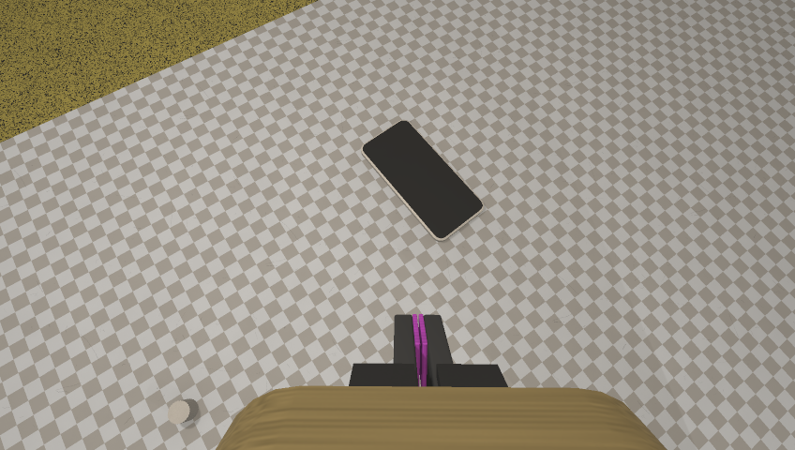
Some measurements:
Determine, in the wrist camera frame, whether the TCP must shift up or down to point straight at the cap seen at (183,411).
Down.
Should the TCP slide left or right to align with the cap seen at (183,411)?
Left.
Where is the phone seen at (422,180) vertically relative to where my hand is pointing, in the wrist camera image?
3.7 cm up.
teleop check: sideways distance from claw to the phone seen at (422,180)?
2.1 cm to the right.
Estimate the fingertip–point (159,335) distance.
Approx. 35.3 cm.
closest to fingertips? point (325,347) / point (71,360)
Point (325,347).
